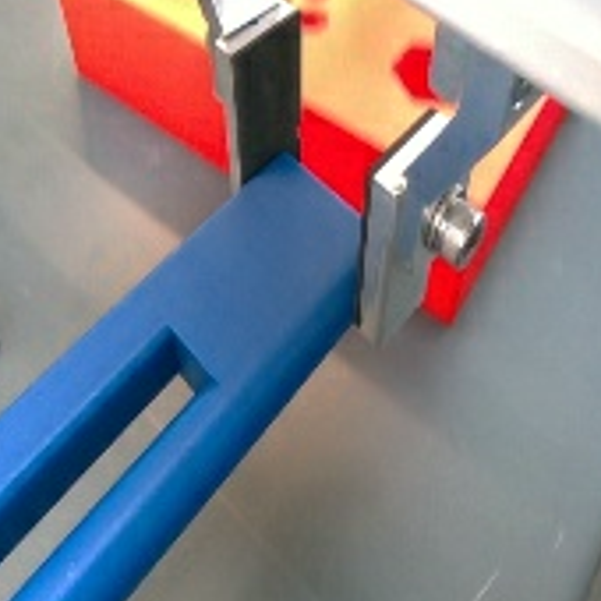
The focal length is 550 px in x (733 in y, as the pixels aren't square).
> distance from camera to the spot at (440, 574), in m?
Around 0.176m.
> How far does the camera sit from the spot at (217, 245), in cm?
Around 13.5cm.
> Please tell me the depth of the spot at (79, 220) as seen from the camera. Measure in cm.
Around 25.4cm.
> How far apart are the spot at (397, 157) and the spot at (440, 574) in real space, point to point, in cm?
Around 11.4cm.
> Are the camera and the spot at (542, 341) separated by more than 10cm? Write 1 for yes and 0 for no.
1
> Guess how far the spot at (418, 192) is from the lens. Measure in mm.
Around 109mm.
